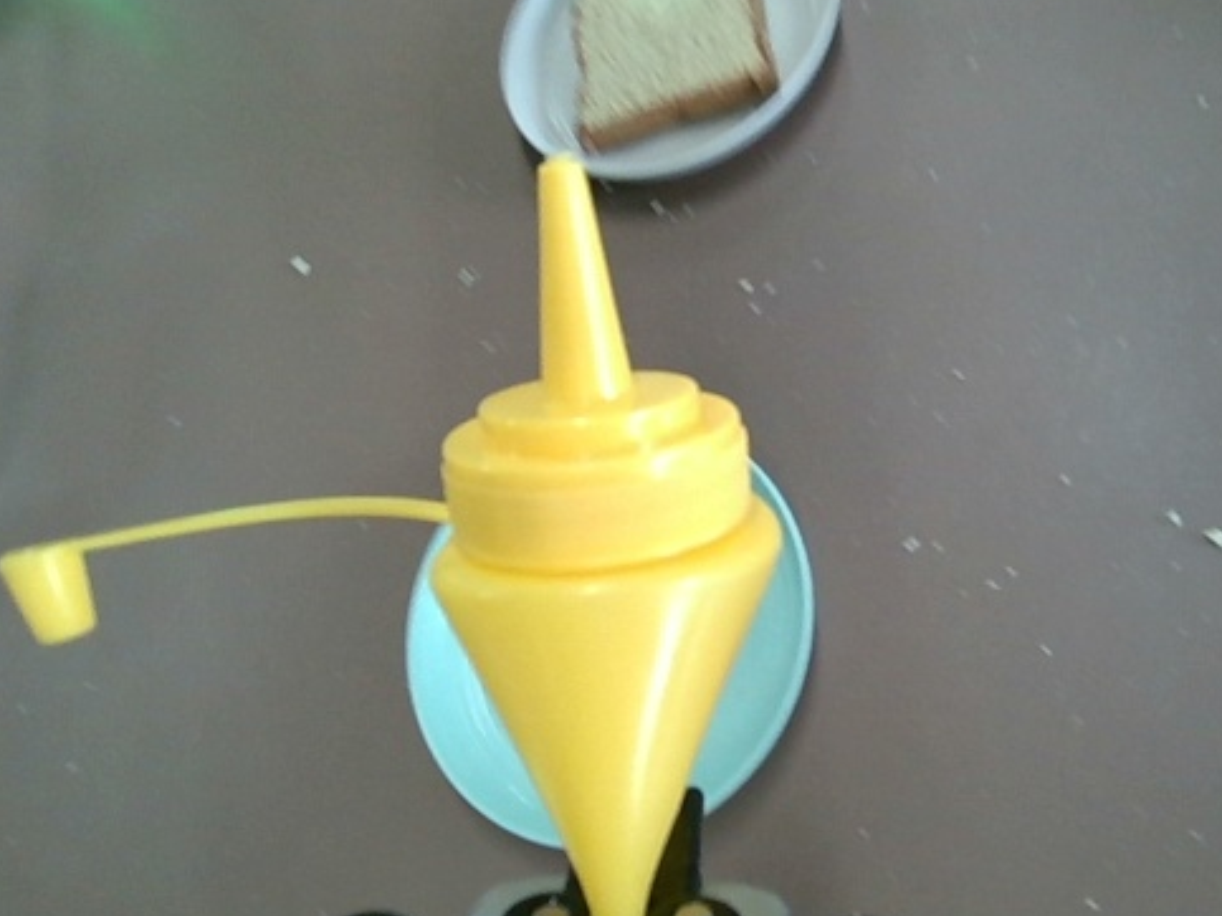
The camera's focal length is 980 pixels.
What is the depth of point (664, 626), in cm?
12.1
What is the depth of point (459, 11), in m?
0.632
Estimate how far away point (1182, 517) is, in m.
0.397
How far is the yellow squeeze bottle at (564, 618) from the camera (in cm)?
12.7
